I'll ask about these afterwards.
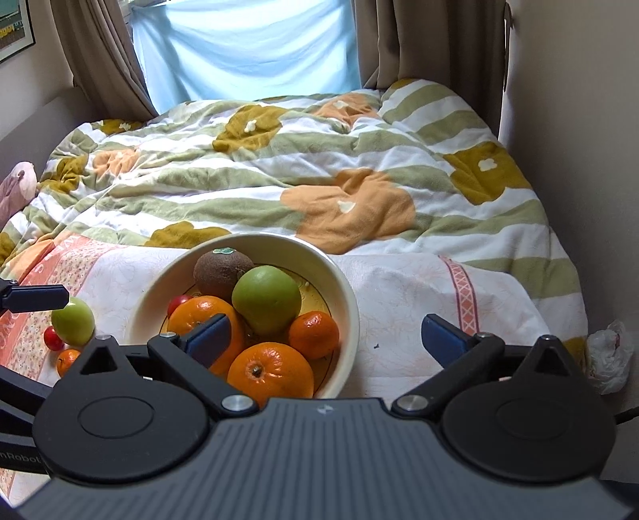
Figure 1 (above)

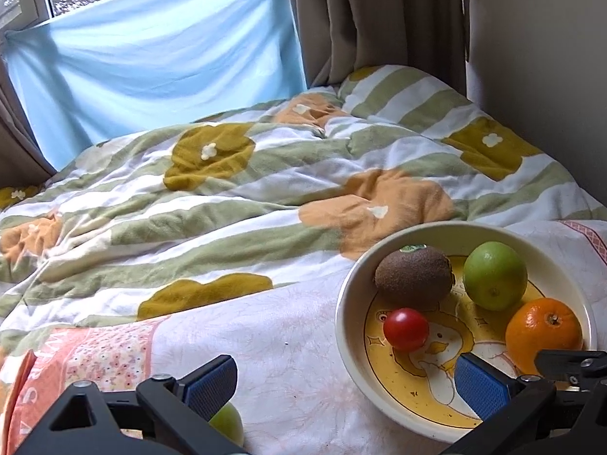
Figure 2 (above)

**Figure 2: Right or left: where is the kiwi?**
right

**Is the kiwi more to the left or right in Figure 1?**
left

